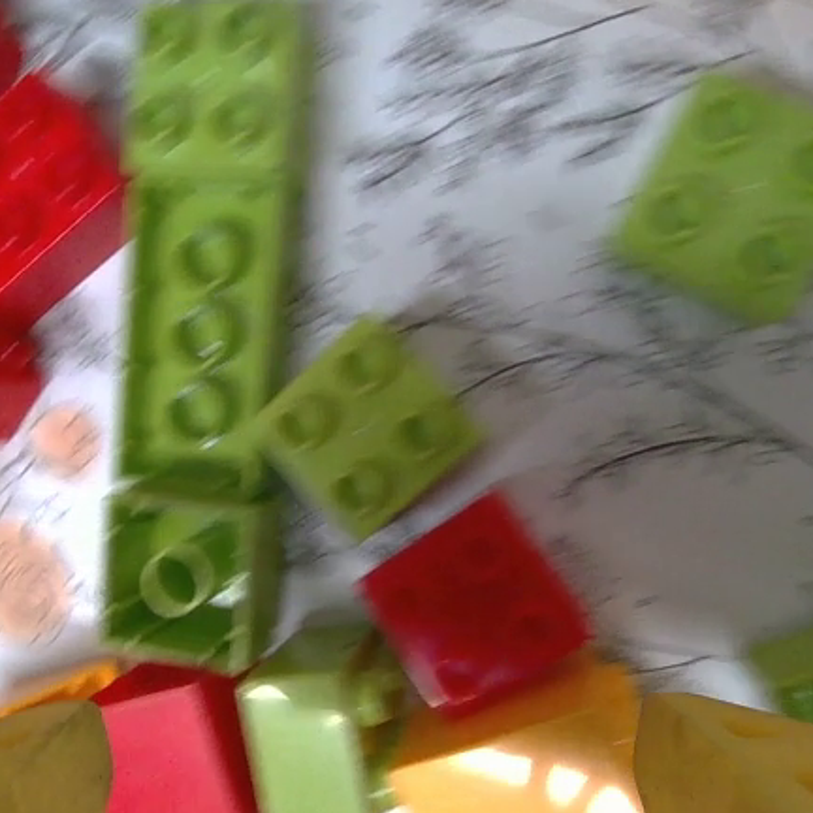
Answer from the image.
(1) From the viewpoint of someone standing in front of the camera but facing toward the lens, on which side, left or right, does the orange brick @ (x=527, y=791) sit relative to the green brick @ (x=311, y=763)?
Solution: Left
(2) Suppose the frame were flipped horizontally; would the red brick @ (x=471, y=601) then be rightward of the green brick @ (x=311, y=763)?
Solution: No
